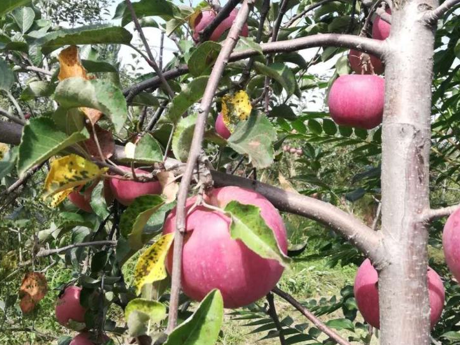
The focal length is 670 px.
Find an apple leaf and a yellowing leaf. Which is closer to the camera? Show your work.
Apple leaf: at (195, 335), depth ≈ 39.5 cm
Yellowing leaf: at (70, 175), depth ≈ 48.9 cm
Depths: 39.5 < 48.9
Answer: apple leaf
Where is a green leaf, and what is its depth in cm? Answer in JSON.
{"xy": [85, 37], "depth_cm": 51.1}
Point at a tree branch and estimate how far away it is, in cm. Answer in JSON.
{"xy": [311, 212], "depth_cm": 52.8}
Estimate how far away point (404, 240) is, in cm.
50.1
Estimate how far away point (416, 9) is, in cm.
53.5
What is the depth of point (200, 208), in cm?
48.9
